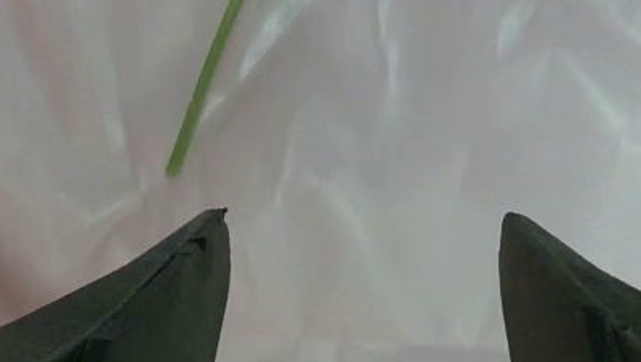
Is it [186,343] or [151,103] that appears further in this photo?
[151,103]

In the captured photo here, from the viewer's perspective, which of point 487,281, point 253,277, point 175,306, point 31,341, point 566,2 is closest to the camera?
point 31,341

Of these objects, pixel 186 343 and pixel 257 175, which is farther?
pixel 257 175

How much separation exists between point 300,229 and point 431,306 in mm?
66

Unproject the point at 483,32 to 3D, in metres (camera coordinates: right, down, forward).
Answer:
(0.066, -0.060, 0.273)

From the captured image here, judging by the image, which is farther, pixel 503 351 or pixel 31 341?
pixel 503 351

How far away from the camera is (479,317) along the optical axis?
298 millimetres

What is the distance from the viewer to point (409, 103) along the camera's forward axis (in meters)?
0.285

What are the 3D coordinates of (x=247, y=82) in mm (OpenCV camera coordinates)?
(-31, -42, 297)

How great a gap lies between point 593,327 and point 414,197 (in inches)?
8.13

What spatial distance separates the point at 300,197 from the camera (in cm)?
30.3

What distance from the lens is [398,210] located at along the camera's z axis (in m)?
0.296

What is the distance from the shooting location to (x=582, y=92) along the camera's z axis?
27.0 centimetres

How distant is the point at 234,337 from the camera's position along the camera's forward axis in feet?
1.060

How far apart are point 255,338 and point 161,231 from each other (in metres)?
0.065

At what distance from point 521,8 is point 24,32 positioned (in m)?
0.213

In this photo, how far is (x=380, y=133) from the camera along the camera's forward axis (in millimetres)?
290

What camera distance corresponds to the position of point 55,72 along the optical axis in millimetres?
311

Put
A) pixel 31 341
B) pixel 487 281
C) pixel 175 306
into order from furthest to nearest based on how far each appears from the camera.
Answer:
1. pixel 487 281
2. pixel 175 306
3. pixel 31 341

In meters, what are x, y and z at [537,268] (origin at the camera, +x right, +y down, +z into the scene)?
(0.036, 0.014, 0.114)

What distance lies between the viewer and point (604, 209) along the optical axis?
278 mm

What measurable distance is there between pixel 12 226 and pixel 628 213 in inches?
10.69
